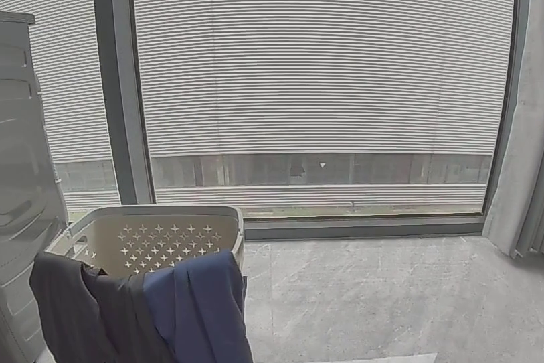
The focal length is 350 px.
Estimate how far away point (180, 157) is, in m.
1.293
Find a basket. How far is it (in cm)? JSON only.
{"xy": [122, 240], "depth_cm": 81.9}
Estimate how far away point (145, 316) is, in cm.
55.8
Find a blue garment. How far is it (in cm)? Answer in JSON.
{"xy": [194, 297], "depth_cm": 54.5}
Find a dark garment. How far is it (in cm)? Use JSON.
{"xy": [96, 319], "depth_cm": 54.8}
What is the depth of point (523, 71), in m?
0.968
